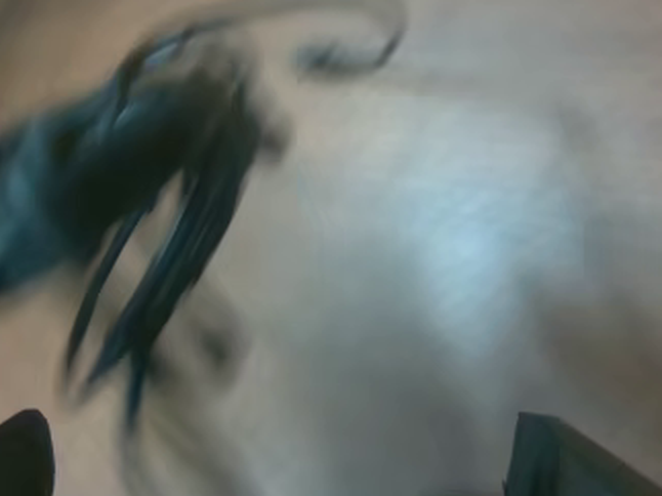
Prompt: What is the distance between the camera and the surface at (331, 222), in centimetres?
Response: 27.1 cm or so.

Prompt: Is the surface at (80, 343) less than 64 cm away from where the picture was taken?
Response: Yes.

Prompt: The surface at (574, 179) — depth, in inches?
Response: Somewhere near 8.1 in.

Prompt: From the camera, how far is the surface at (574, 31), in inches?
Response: 8.7 in, roughly.

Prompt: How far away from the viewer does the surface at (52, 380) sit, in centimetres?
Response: I'd say 37.9 cm.

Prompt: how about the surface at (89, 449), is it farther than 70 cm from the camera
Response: No.

